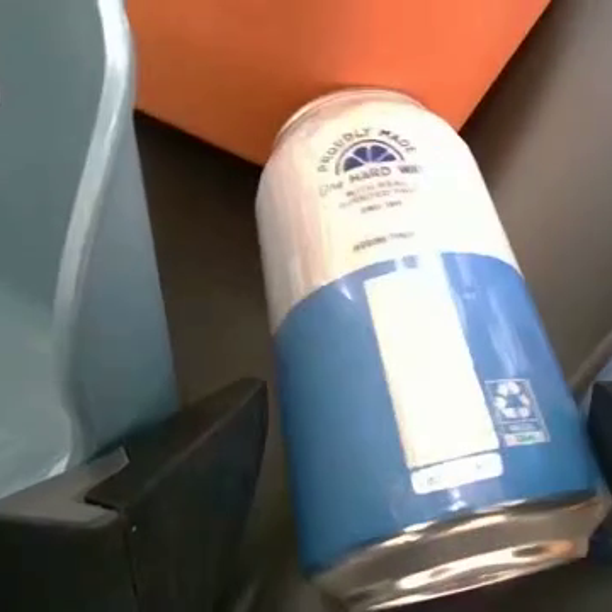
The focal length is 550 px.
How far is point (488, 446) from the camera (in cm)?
9.4
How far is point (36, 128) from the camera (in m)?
0.110
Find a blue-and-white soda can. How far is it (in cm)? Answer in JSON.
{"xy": [449, 502], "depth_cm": 9.0}
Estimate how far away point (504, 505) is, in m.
0.090
